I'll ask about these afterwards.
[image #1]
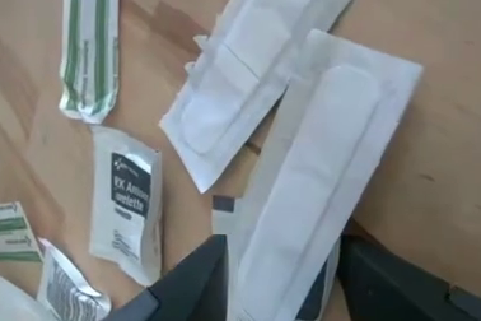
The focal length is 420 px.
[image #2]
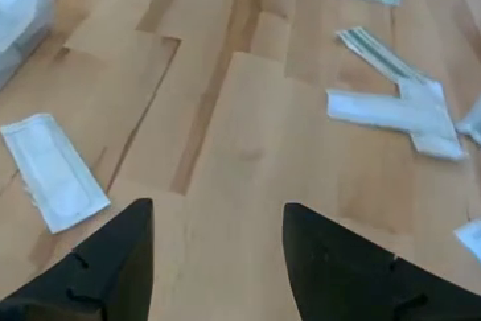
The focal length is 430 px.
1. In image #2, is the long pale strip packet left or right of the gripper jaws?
Left.
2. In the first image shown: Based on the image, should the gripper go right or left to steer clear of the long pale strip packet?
Left.
